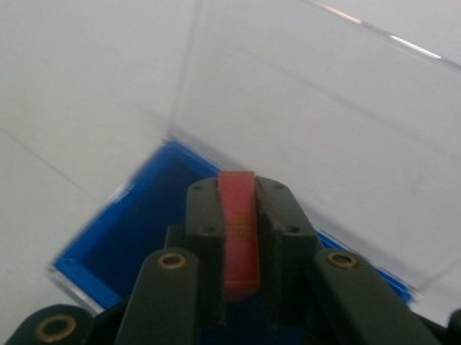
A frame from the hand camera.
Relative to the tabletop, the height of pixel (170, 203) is 1.6 centimeters.
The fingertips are 6.2 centimeters off the tabletop.
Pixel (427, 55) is 0.0 centimeters above the tabletop.
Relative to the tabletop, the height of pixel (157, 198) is 1.6 centimeters.
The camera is 16.4 centimeters above the tabletop.
